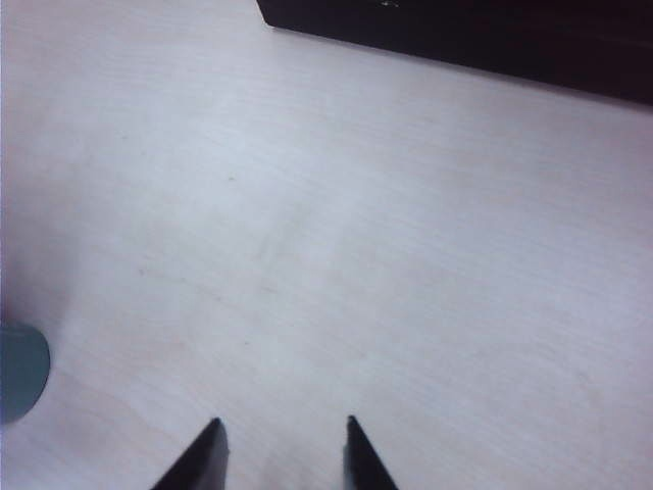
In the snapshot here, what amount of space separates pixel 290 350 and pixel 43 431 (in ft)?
0.408

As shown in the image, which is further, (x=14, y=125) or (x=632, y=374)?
(x=14, y=125)

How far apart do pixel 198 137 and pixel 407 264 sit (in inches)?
5.14

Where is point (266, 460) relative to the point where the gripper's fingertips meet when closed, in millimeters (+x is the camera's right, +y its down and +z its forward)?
(-17, 48, 87)

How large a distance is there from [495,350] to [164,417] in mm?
139

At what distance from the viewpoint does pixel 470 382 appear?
0.172m

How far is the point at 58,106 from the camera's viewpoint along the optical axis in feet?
0.921

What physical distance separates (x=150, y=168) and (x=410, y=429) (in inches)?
7.10

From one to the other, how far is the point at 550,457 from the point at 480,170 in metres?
0.110

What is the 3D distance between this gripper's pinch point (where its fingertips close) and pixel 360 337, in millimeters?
94

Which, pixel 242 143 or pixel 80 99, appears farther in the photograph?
pixel 80 99

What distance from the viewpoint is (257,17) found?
258 millimetres

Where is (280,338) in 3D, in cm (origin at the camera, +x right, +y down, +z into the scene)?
(-2.2, 4.0, 19.7)

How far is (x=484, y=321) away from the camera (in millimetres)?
177

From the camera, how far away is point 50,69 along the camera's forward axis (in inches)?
11.56

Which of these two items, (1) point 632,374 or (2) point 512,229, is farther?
(2) point 512,229

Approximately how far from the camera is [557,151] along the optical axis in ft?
0.620

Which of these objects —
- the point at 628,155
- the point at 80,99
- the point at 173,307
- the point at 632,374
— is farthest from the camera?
the point at 80,99

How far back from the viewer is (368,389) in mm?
181

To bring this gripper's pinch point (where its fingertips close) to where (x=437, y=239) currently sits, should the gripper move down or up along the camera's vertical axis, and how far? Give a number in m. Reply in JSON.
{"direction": "up", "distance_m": 0.039}

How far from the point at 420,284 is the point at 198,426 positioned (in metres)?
0.110

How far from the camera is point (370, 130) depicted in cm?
21.6

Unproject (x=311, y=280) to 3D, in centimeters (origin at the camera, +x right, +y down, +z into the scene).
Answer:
(-0.9, 1.6, 20.1)

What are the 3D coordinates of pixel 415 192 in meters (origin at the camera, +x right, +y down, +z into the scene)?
(0.036, -0.022, 0.201)

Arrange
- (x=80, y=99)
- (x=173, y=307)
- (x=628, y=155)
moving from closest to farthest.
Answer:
1. (x=628, y=155)
2. (x=173, y=307)
3. (x=80, y=99)

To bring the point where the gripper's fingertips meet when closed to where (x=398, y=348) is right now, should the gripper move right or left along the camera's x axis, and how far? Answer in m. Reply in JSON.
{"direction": "right", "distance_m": 0.035}

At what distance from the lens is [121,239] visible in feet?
0.774
